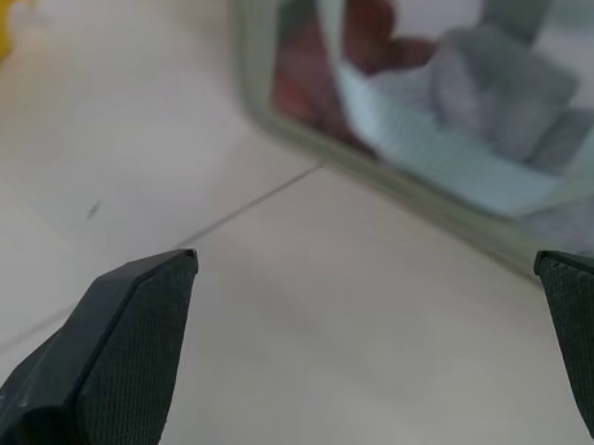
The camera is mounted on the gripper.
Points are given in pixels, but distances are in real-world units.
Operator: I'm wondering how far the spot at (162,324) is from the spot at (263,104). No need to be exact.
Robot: 23 cm
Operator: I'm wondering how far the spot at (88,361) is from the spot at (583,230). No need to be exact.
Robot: 22 cm
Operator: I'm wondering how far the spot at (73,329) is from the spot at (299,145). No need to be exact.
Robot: 24 cm
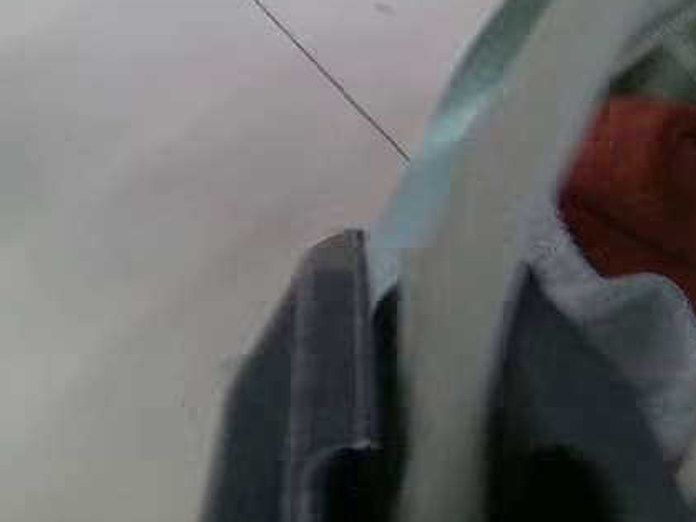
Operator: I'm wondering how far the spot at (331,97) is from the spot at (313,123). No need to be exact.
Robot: 2 cm
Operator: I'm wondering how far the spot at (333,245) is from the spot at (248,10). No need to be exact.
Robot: 26 cm
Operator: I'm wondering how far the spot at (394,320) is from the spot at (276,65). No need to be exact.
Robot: 24 cm
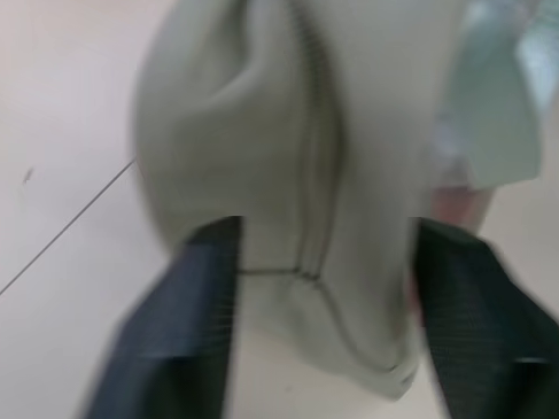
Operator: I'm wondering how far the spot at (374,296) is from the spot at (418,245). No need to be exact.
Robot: 2 cm
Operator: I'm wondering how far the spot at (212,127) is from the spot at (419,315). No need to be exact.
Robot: 6 cm
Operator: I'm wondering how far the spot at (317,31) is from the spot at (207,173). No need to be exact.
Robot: 4 cm
